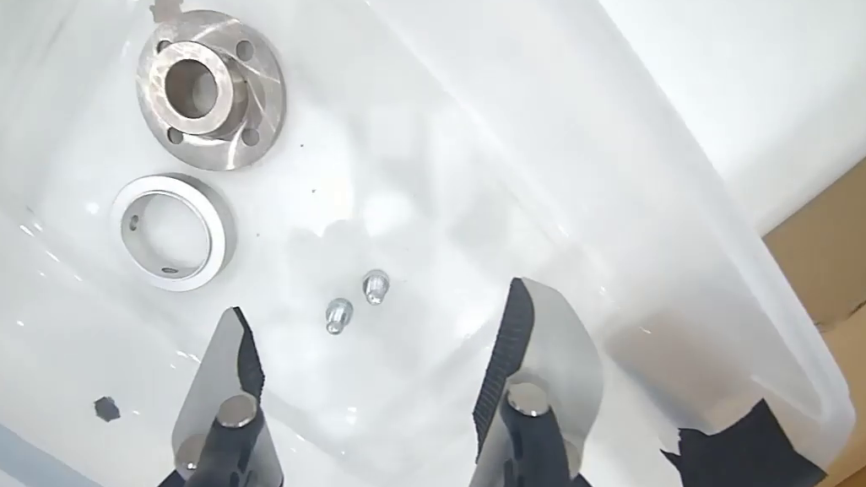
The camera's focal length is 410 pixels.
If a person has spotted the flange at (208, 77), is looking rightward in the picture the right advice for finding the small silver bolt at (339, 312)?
Yes.
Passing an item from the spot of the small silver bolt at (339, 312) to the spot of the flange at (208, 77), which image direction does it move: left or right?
Left.
